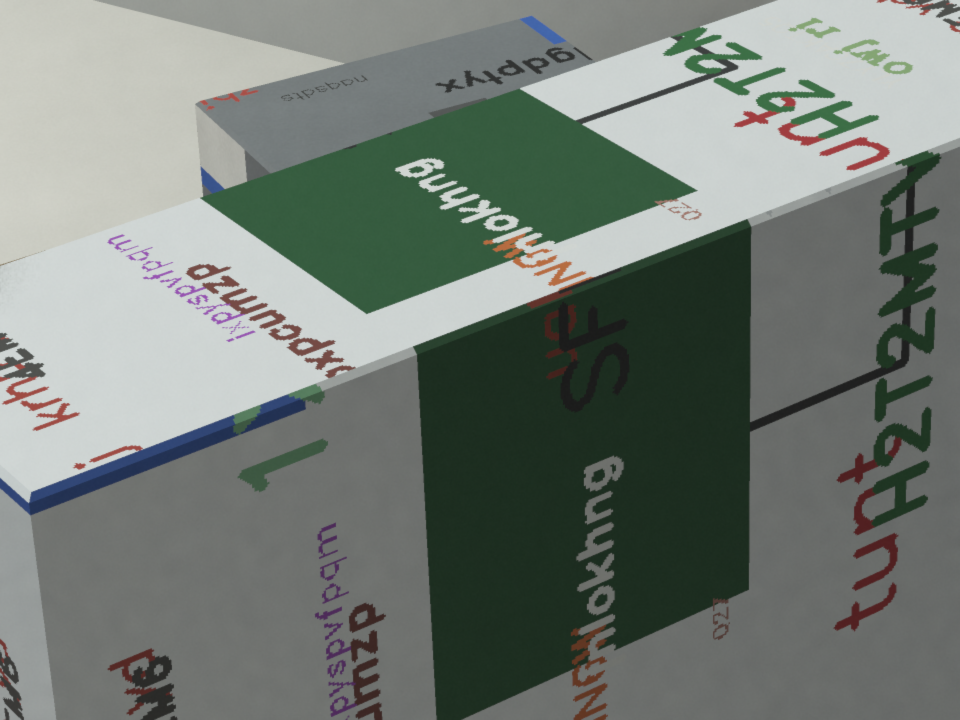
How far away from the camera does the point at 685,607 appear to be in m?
0.438

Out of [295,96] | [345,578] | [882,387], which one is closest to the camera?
[345,578]

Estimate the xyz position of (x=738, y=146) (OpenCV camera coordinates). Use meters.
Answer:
(0.034, -0.028, 0.434)

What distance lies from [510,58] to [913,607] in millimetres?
202

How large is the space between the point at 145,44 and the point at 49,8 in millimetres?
42

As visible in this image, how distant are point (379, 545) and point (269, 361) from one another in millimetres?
28

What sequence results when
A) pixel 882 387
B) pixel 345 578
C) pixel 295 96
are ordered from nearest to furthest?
1. pixel 345 578
2. pixel 882 387
3. pixel 295 96

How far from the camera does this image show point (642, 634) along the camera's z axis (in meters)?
0.435

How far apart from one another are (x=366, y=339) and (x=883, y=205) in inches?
3.07

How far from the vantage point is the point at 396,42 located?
909 mm

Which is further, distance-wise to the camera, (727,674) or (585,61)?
(585,61)

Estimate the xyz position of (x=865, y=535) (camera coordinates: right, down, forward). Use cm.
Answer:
(5.4, 2.4, 45.4)

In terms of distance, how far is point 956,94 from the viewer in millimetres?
445

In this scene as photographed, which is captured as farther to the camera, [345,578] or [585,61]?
[585,61]

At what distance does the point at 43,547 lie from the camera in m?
0.369

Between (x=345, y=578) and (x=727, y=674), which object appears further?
(x=727, y=674)

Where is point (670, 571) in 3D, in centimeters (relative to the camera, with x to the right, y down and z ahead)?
(2.5, 2.8, 43.3)

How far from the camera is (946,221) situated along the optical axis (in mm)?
438

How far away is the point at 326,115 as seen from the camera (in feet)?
2.025

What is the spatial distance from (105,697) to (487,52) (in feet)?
0.911

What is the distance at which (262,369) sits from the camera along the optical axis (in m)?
0.388

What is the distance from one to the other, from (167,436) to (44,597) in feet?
0.076

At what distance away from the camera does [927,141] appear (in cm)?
43.3
